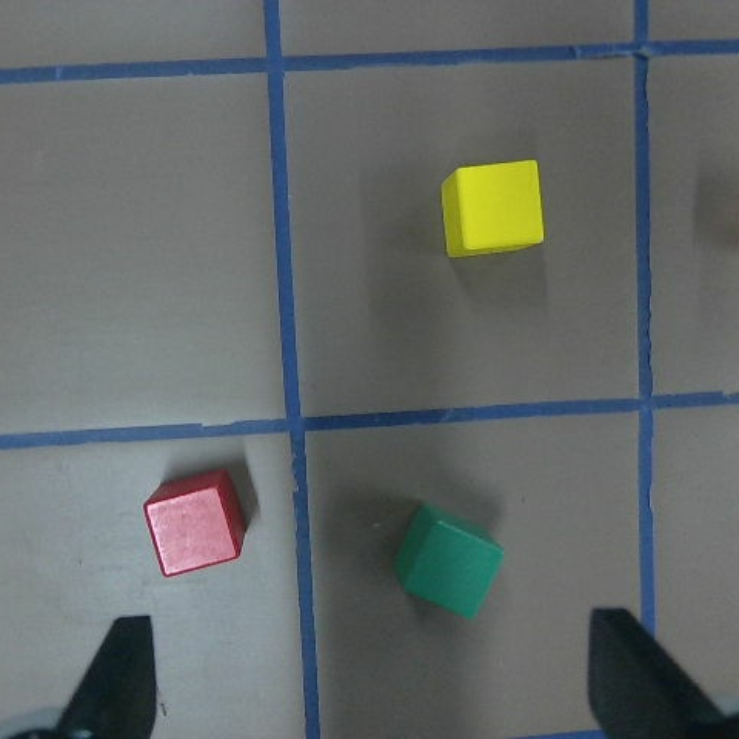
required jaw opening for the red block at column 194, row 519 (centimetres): 5.5
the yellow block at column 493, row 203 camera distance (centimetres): 42.6
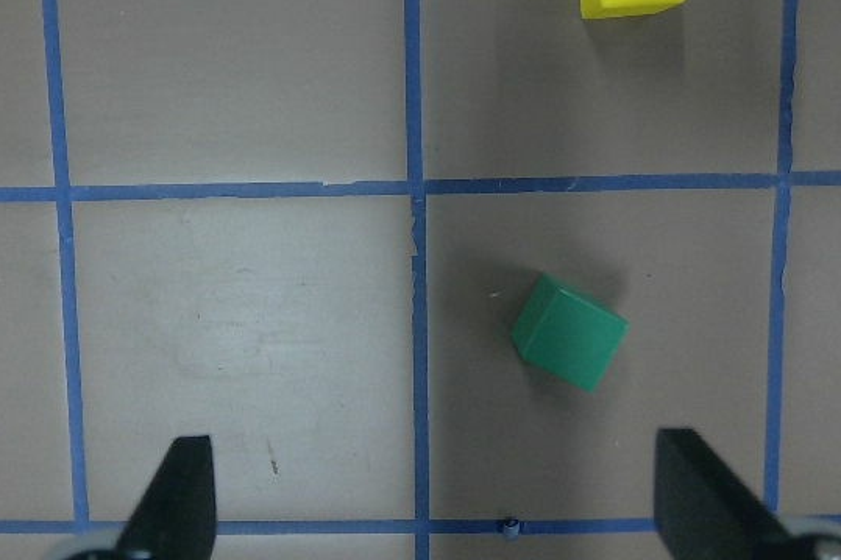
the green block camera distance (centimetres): 43.3
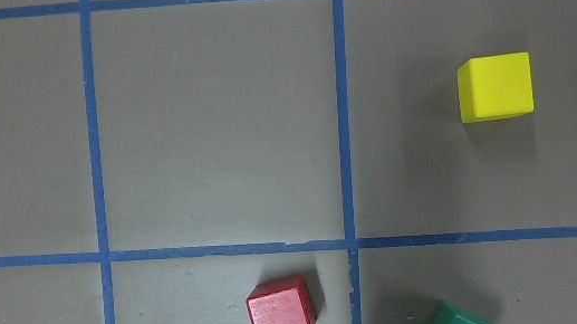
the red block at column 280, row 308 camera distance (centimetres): 44.3
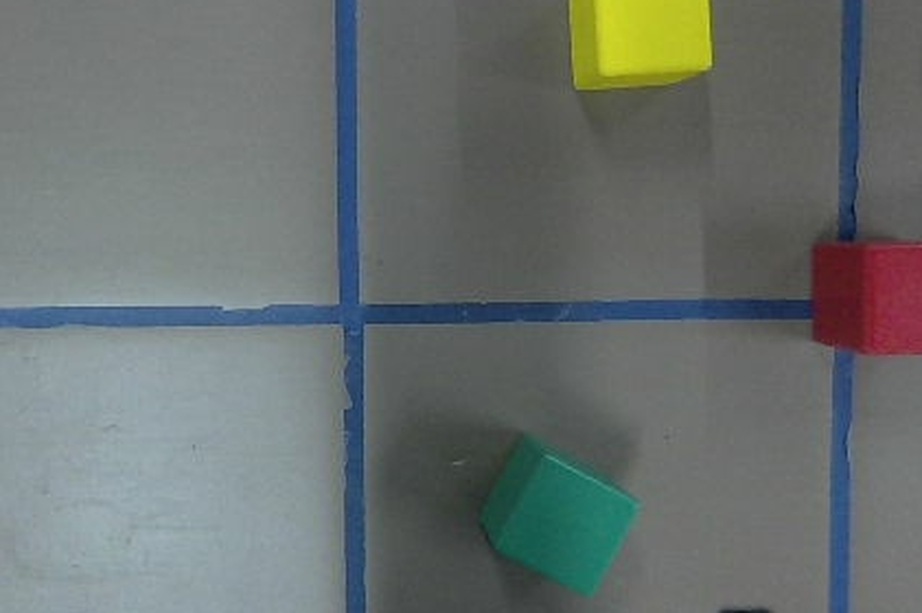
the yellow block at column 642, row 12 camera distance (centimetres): 43.6
